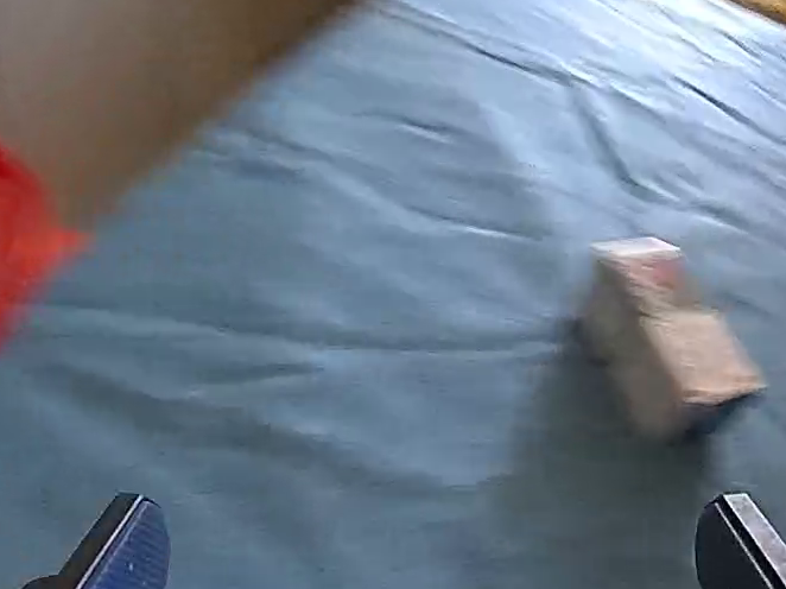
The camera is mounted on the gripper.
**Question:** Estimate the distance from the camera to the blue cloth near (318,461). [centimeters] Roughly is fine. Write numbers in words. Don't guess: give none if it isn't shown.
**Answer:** Twenty-four centimetres

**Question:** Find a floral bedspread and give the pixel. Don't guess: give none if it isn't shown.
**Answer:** none

